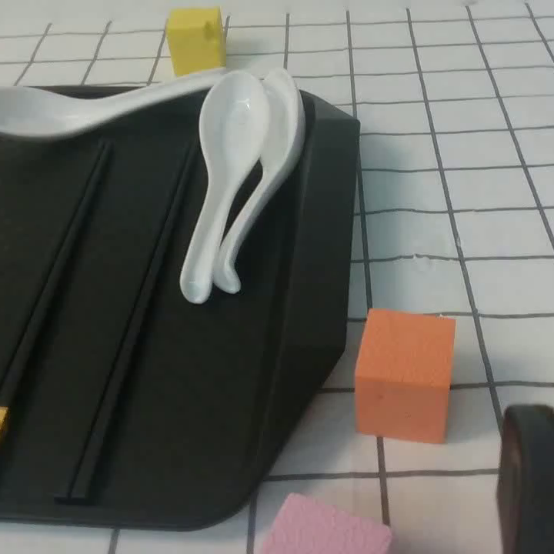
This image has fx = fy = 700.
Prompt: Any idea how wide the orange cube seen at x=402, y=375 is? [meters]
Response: 0.029 m

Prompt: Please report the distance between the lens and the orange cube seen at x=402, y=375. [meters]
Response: 0.217 m

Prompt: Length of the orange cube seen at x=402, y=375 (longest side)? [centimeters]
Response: 4.2 cm

